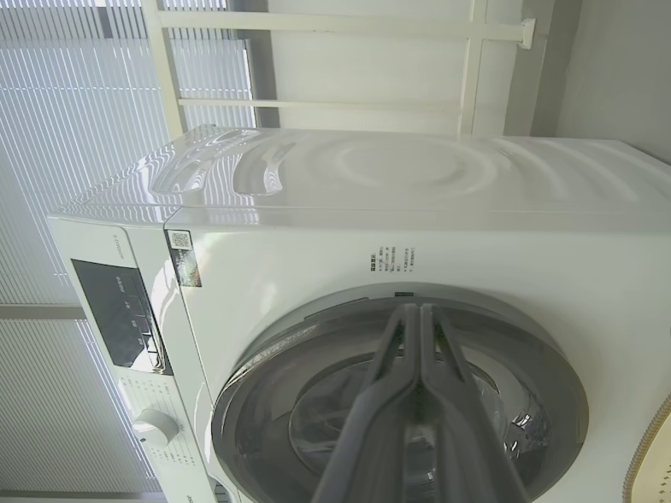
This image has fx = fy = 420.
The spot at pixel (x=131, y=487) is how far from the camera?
2317 millimetres.
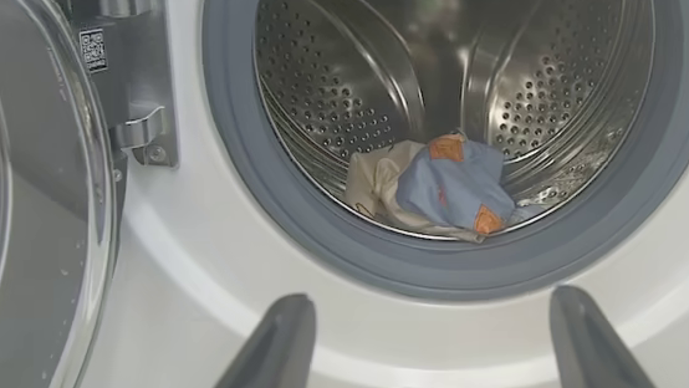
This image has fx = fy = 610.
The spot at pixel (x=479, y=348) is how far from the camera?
467 millimetres.
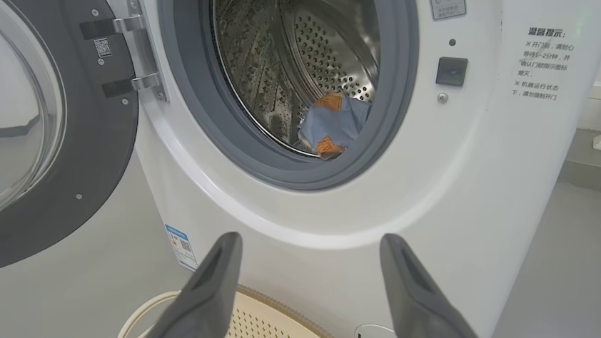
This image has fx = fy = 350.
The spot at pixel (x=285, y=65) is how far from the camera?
689 millimetres.
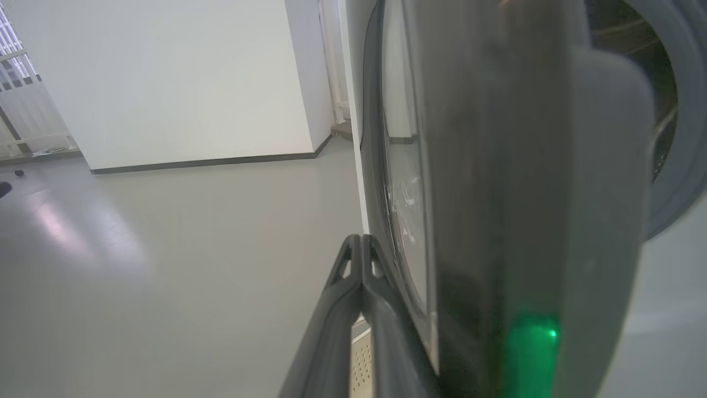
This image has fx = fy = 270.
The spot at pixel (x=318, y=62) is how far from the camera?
1781 millimetres.
